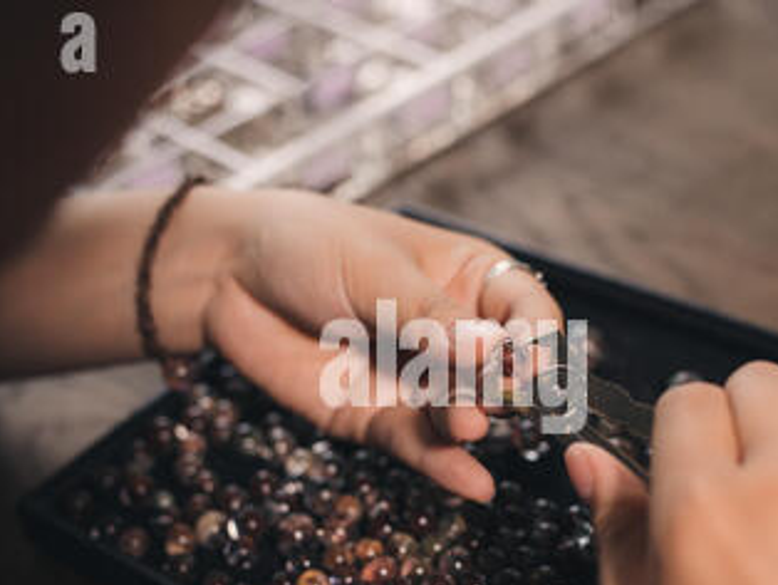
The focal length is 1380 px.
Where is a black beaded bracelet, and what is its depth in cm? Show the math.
Position in the image: (144, 313)
Opposite edges: (167, 382), (187, 177)
Size in the image = √((187 − 167)² + (382 − 177)²) = 206 px
Physical size ≈ 6.2 cm
Depth = focal length × physical size ÷ size in the image = 1380 × 6.2 ÷ 206 = 41.5 cm
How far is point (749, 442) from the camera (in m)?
0.277
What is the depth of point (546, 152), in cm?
53.5
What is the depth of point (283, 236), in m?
0.381
